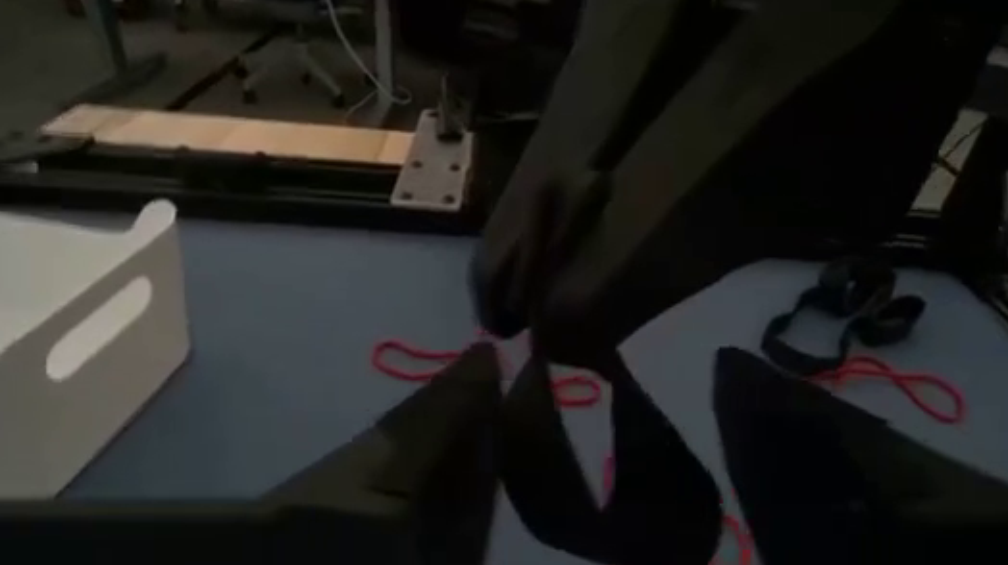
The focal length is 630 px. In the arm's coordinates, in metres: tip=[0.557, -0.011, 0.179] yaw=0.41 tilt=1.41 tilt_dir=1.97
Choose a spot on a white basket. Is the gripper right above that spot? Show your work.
White basket: pixel (64, 341)
Spot straight below the gripper: (615, 379)
Error right in the picture ≈ -0.193 m
Error up in the picture ≈ 0.107 m
Picture right, in the arm's axes = (cos(yaw), sin(yaw)) = (cos(0.41), sin(0.41)) = (0.917, 0.399)
Picture up, in the arm's axes = (-sin(yaw), cos(yaw)) = (-0.399, 0.917)
Move = error right × picture right + error up × picture up = -0.193 × (0.917, 0.399) + 0.107 × (-0.399, 0.917) = (-0.220, 0.021) m
New position = tip + move = (0.557, -0.011) + (-0.220, 0.021) = (0.337, 0.010) m
Length of the move = √((-0.220)² + 0.021²) = 0.221 m
Lined up (within 0.02 m)? 0.221 ≥ 0.02, so no
